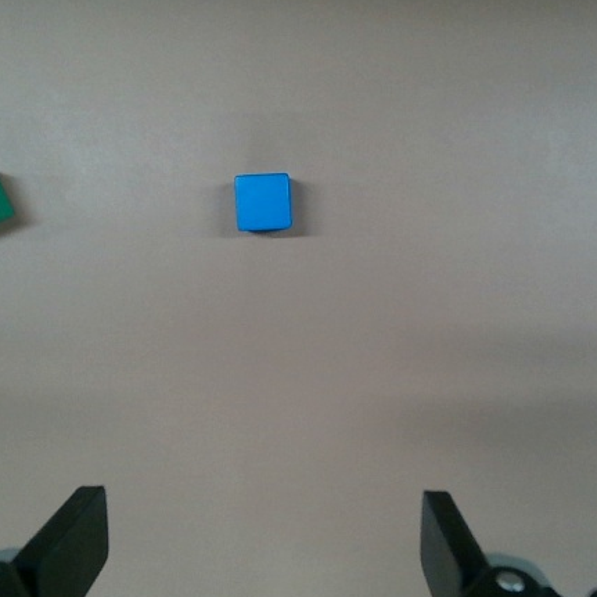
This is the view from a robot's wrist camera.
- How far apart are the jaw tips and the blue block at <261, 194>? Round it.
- Around 34 centimetres.
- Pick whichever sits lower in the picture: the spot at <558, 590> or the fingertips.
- The spot at <558, 590>.
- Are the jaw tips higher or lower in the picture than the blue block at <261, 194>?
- Lower.
